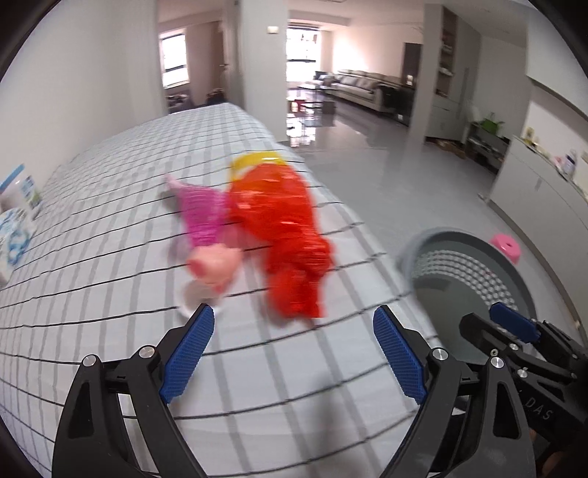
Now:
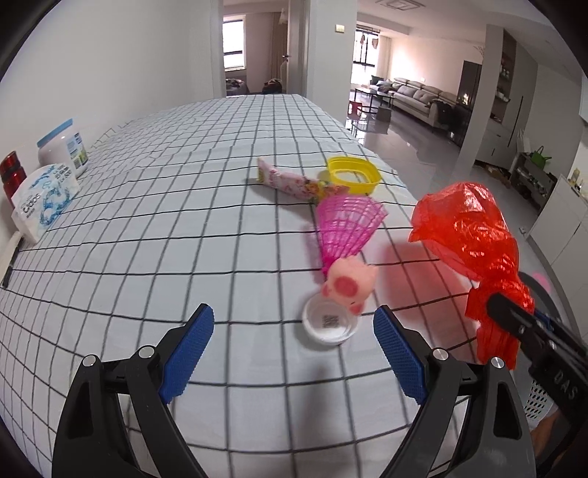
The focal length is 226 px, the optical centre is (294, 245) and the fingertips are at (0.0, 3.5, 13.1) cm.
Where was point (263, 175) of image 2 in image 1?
[172, 188]
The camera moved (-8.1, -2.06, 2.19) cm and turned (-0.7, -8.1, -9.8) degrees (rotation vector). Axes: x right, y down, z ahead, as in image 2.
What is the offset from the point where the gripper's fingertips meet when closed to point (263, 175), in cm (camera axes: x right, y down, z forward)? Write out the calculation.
Match in image 1: (172, 188)
Lens distortion: too large to triangulate
Depth: about 26.7 cm
Right of the camera: about -3.8 cm
Down from the camera: about -8.6 cm
Offset = (right, down, depth) - fingertips = (-3.8, -8.6, 26.7) - (0.0, 3.5, 13.1) = (-3.8, -12.1, 13.6) cm
Would closing now pinch that exact spot? no
